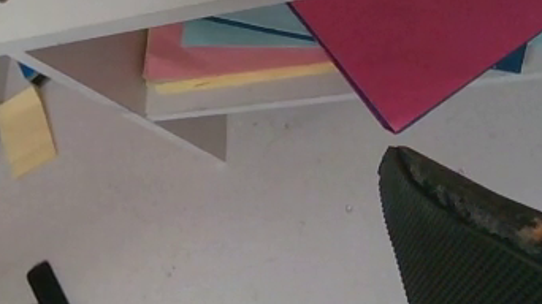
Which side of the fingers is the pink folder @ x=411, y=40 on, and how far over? Lining my fingers up with the pink folder @ x=411, y=40 takes a sideways move of 4.4 inches to the right.
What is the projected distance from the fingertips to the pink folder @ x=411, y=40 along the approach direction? The forward distance from the fingertips along the gripper's pointing direction to the pink folder @ x=411, y=40 is 5.5 inches.
